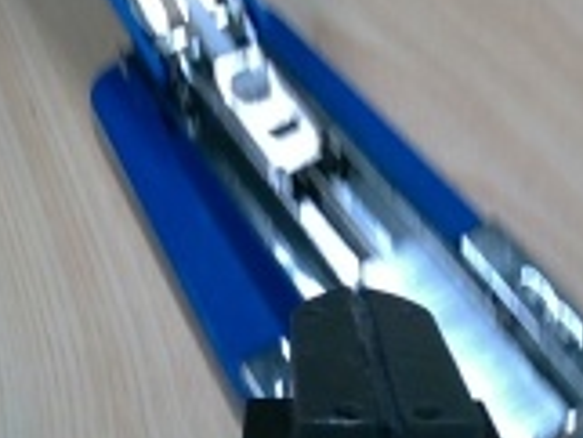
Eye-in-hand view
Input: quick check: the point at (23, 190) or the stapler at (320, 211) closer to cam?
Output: stapler at (320, 211)
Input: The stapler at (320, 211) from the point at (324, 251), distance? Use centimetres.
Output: 0.7
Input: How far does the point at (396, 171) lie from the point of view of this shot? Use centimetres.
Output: 15.4
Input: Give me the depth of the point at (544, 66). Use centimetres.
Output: 18.2
